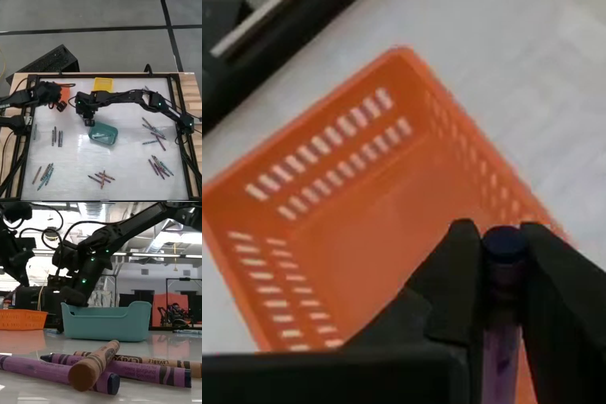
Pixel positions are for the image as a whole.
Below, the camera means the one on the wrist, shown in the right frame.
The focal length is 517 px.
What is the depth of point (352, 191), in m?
0.26
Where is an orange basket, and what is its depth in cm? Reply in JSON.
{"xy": [339, 209], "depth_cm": 25.3}
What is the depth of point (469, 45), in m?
0.28
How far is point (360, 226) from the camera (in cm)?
24.8
